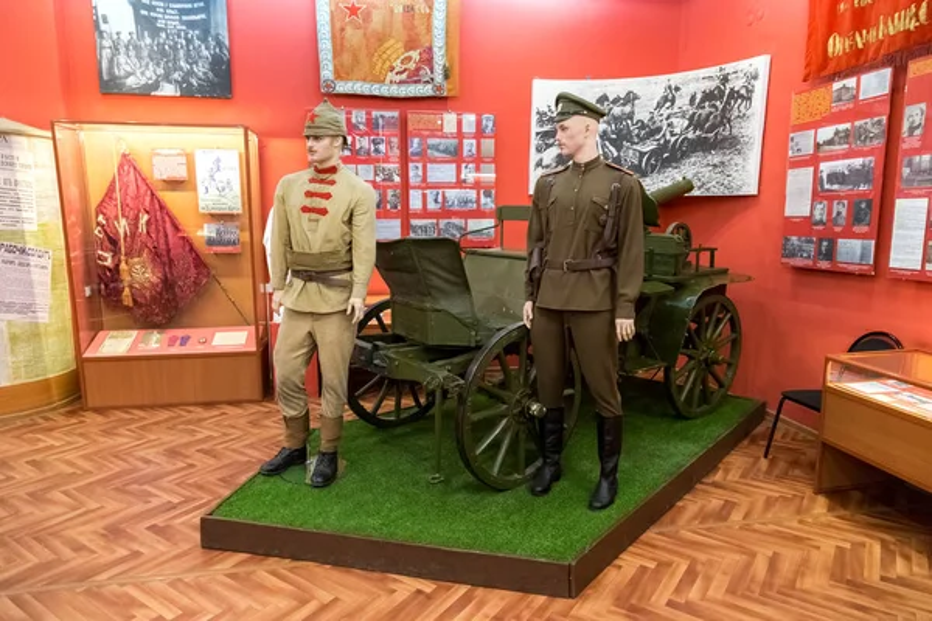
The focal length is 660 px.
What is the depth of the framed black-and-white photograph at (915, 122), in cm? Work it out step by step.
Edge pixels: (915, 103), (912, 137)
Physical size ≈ 18.6 cm
Apparent size = √((915 - 912)² + (137 - 103)²) = 34 px
Distance from the camera = focal length · physical size / apparent size = 660 · 18.6 / 34 = 361.1 cm
